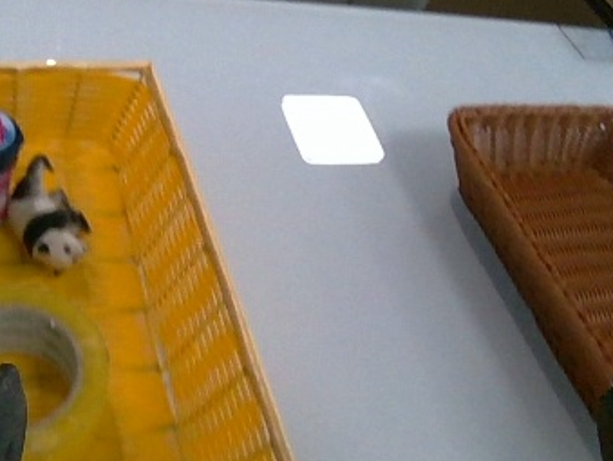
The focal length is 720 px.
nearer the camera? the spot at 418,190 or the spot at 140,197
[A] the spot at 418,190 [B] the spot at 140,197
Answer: [B] the spot at 140,197
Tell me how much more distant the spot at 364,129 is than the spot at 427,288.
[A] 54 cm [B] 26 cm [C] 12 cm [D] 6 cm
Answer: [C] 12 cm
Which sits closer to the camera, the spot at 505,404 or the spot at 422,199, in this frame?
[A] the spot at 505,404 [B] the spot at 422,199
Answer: [A] the spot at 505,404
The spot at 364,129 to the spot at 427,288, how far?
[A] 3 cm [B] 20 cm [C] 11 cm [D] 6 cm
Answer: [B] 20 cm
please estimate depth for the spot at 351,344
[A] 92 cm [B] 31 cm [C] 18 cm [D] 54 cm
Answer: [D] 54 cm
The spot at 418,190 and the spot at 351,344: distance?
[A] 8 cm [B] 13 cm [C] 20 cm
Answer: [C] 20 cm
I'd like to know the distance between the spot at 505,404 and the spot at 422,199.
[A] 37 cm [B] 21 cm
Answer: [B] 21 cm
